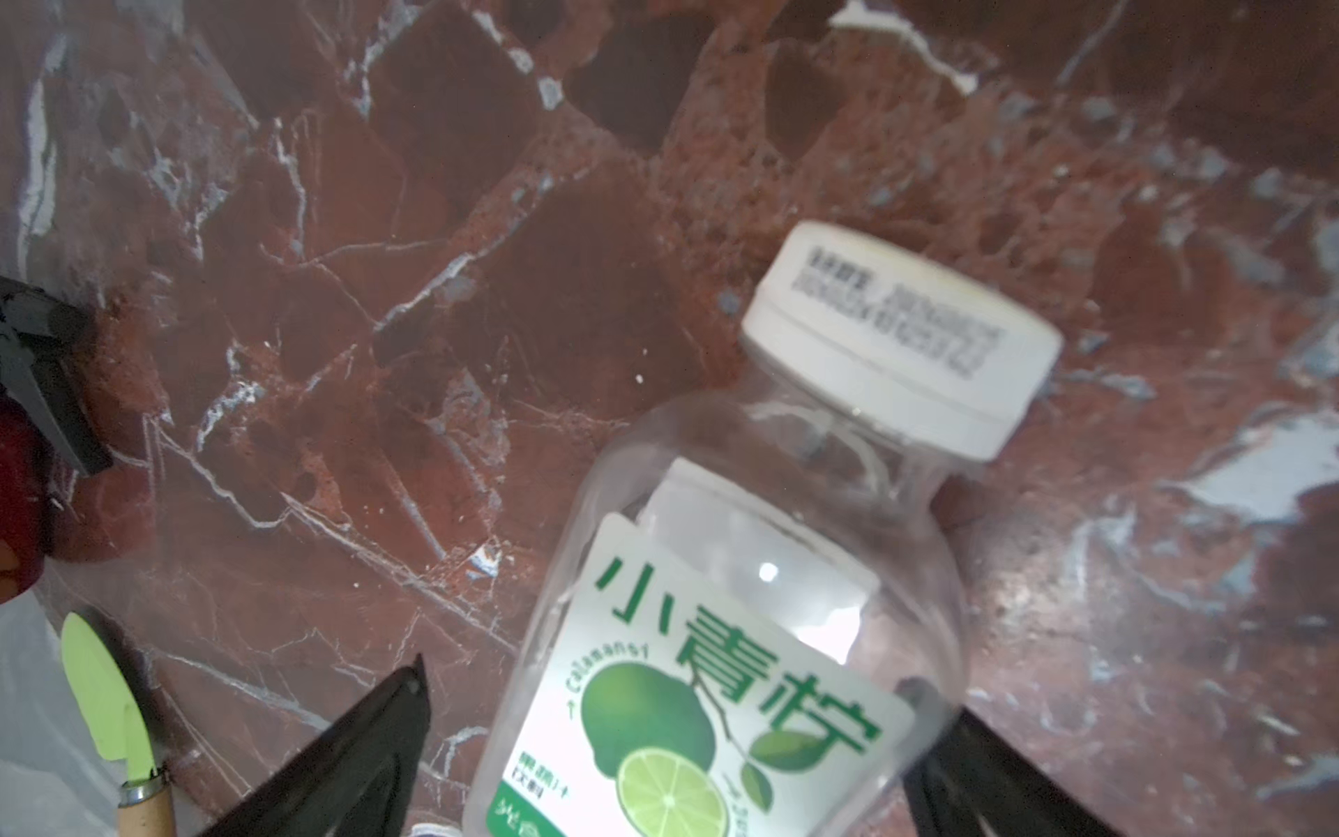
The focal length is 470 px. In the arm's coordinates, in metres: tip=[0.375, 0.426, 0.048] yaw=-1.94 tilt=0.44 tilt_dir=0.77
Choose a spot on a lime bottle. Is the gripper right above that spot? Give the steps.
Lime bottle: at (741, 672)
Going straight down, the gripper lands at: (646, 691)
Error right in the image ≈ 0.020 m
Error up in the image ≈ 0.020 m
Image right, in the arm's axes = (cos(yaw), sin(yaw)) = (cos(-1.94), sin(-1.94)) = (-0.361, -0.933)
Image up, in the arm's axes = (-sin(yaw), cos(yaw)) = (0.933, -0.361)
Move = error right × image right + error up × image up = 0.020 × (-0.361, -0.933) + 0.020 × (0.933, -0.361) = (0.011, -0.026) m
Goal = tip + move = (0.375, 0.426) + (0.011, -0.026) = (0.386, 0.400) m
Length of the move = √(0.011² + (-0.026)²) = 0.028 m
Lined up (within 0.02 m)? 0.028 ≥ 0.02, so no
